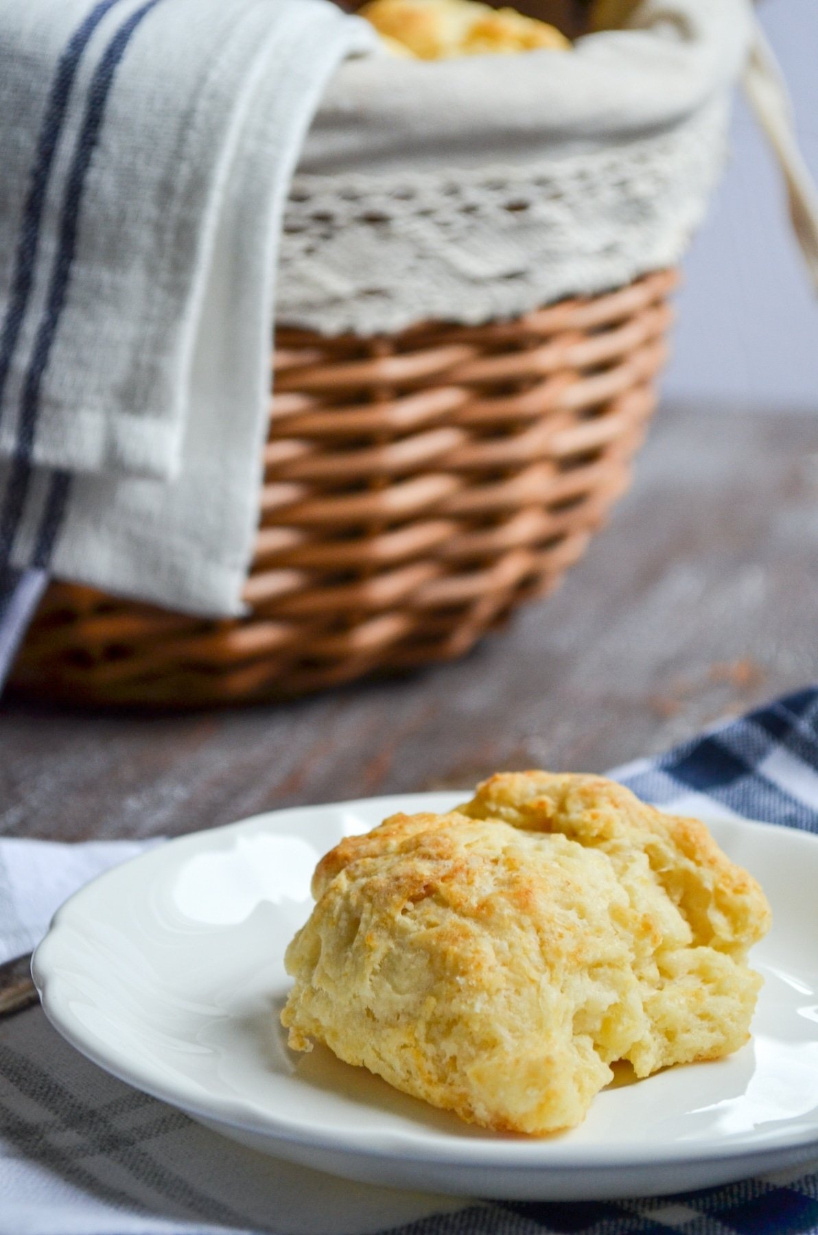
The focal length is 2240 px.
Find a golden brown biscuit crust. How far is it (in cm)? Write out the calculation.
Location: (526, 951)
Endpoints: (293, 973), (768, 921)
Apparent span = sqrt((768 - 293)^2 + (973 - 921)^2) = 478 px
Physical span ≈ 9.1 cm
Distance = focal length * physical span / apparent span = 2240 * 9.1 / 478 = 42.6 cm
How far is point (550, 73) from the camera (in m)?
0.59
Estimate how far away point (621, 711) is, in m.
0.67
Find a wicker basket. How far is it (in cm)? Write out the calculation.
Location: (393, 509)
Endpoints: (27, 691), (665, 331)
Apparent span = sqrt((665 - 27)^2 + (691 - 331)^2) = 733 px
Physical span ≈ 21.1 cm
Distance = focal length * physical span / apparent span = 2240 * 21.1 / 733 = 64.5 cm
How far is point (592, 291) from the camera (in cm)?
64.0
